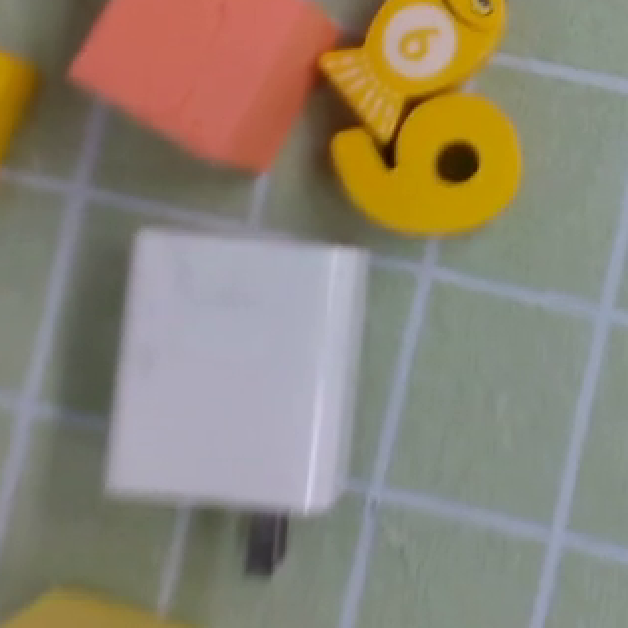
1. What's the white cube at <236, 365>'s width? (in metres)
0.05 m
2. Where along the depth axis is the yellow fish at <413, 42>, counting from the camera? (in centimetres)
25 cm
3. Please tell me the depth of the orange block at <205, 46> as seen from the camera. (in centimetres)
23 cm
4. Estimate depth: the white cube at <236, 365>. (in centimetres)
24 cm
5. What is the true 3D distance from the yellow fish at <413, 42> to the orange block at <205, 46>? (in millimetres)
45 mm
